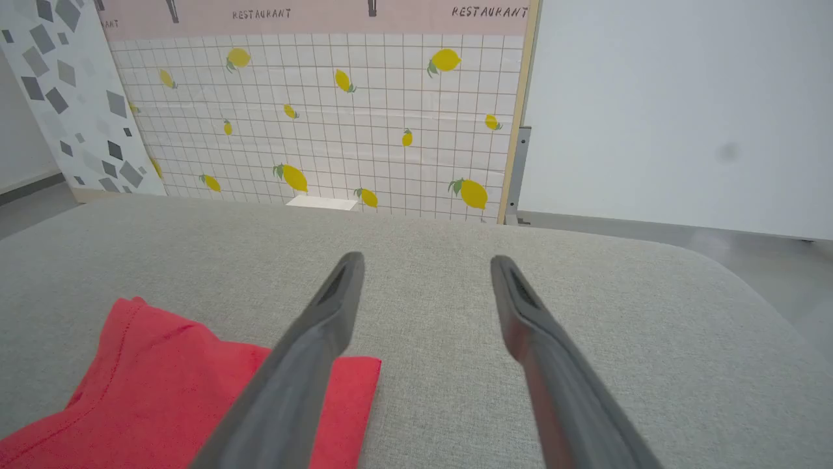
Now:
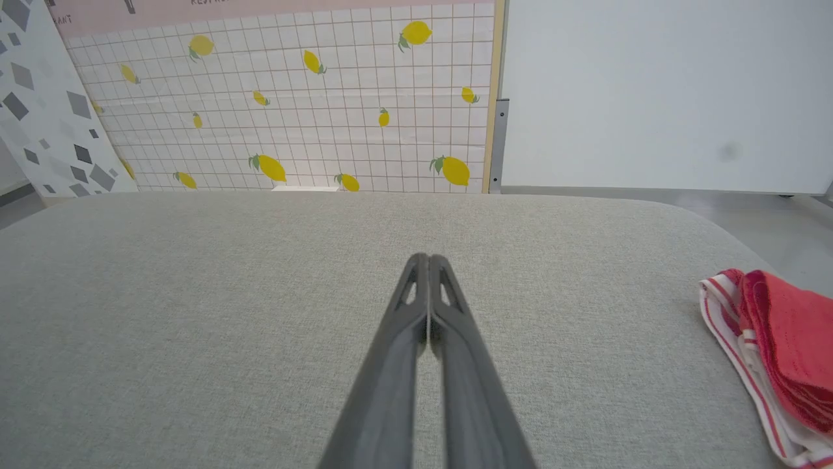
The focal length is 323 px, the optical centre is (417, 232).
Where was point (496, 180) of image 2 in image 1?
[512, 204]
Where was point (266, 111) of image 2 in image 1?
[294, 123]
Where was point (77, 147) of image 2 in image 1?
[110, 143]
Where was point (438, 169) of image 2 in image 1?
[457, 191]
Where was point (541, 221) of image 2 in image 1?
[559, 260]
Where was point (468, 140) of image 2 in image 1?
[488, 165]
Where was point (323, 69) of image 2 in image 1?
[352, 88]
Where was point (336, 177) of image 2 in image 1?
[355, 191]
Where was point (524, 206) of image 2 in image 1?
[543, 242]
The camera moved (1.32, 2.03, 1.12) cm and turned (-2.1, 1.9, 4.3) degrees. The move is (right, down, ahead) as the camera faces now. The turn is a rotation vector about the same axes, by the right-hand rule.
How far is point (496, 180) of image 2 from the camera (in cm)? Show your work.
Same point in image 1: (512, 204)
Lens distortion: small
Corrected for the turn = (512, 204) rotated by (2.1, -1.9, -4.3) degrees = (498, 186)
Disparity in y = 186 - 180 = 6 px, too small to triangulate
Depth: about 104.6 cm
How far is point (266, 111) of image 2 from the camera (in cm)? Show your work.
Same point in image 1: (294, 123)
Lens distortion: small
Corrected for the turn = (294, 123) rotated by (2.1, -1.9, -4.3) degrees = (271, 118)
Disparity in y = 118 - 111 = 7 px, too small to triangulate
Depth: about 93.5 cm
